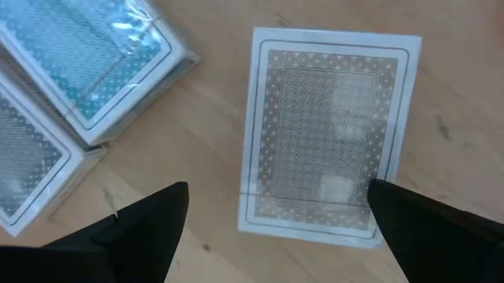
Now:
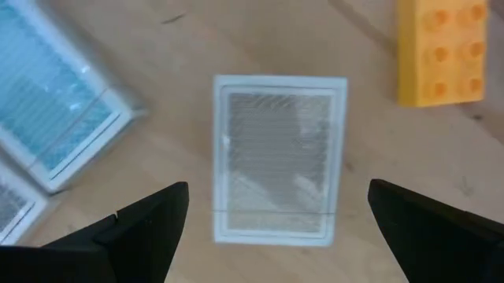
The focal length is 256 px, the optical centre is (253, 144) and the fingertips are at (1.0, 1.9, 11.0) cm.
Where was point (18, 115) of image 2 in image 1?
[60, 50]
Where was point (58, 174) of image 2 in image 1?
[97, 123]
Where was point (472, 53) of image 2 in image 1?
out of view
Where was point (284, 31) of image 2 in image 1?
out of view
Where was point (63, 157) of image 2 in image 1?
[103, 103]
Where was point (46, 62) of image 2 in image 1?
out of view
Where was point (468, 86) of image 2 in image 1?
out of view
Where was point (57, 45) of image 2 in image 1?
out of view
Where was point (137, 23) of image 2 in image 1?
out of view
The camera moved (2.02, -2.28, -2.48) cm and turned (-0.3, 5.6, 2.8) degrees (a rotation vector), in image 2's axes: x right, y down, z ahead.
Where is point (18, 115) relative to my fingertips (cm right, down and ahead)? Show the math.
In image 1: (60, 50)
Lens distortion: small
Without the rotation = (60, 50) rotated by (0.3, -5.6, -2.8) degrees = (12, 51)
Parallax in y = 51 − 115 = -64 px
Pixels from centre = 51 − 144 = -93 px
Depth = (focal length × move down − pixels from centre × move ahead) ÷ parallax = (256 × (-2.28) − (-93) × (-2.48)) ÷ (-64) = (-583.68 − 230.64) ÷ (-64) = -814.32 ÷ (-64) = 12.7 cm
Right of the camera ≈ -11.9 cm
Down from the camera ≈ -1.5 cm
From the fingertips = (right, down, depth) − fingertips = (-11.9, -1.5, 12.7) − (1.0, 1.9, 11.0) = (-12.9, -3.4, 1.7) cm
Between the fingers? no
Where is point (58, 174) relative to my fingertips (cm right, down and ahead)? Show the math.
In image 1: (97, 123)
Lens distortion: small
Without the rotation = (97, 123) rotated by (0.3, -5.6, -2.8) degrees = (59, 129)
Parallax in y = 129 − 174 = -45 px
Pixels from centre = 129 − 144 = -15 px
Depth = (focal length × move down − pixels from centre × move ahead) ÷ parallax = (256 × (-2.28) − (-15) × (-2.48)) ÷ (-45) = (-583.68 − 37.2) ÷ (-45) = -620.88 ÷ (-45) = 13.8 cm
Right of the camera ≈ -10.7 cm
Down from the camera ≈ 1.6 cm
From the fingertips = (right, down, depth) − fingertips = (-10.7, 1.6, 13.8) − (1.0, 1.9, 11.0) = (-11.7, -0.3, 2.8) cm
Between the fingers? no
